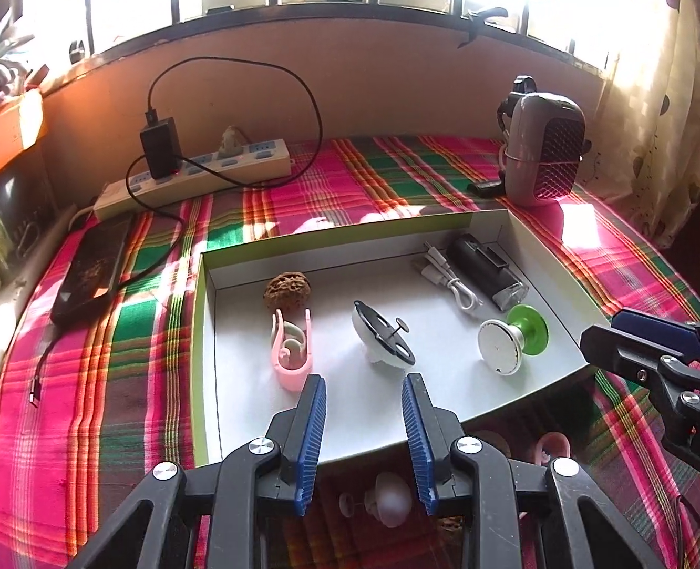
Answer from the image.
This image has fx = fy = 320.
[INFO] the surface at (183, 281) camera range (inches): 9
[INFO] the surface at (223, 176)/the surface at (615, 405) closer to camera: surface at (615, 405)
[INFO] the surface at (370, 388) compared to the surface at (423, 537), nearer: surface at (423, 537)
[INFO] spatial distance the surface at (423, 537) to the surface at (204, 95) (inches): 20
